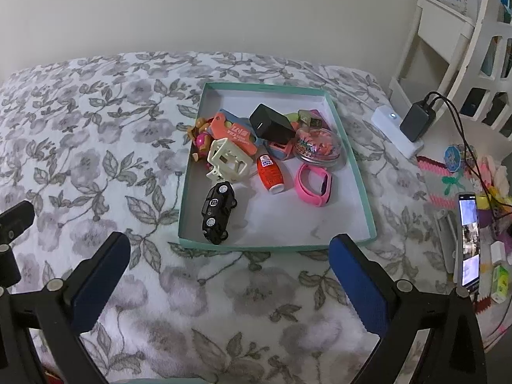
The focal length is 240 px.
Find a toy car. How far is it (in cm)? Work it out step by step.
Location: (218, 213)
Edges: (202, 207), (229, 215)
Size in pixels = sqrt((229 - 202)^2 + (215 - 207)^2) = 28 px
Actual size: about 3.2 cm
Depth = focal length * actual size / size in pixels = 240 * 3.2 / 28 = 27.4 cm
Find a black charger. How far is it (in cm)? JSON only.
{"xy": [270, 123], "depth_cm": 28.8}
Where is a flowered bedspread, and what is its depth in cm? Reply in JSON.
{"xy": [75, 139], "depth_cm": 36.8}
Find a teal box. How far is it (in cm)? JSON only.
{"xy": [356, 170], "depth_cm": 29.6}
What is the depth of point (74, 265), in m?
0.23
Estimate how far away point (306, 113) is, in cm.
36.7
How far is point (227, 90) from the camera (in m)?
0.42
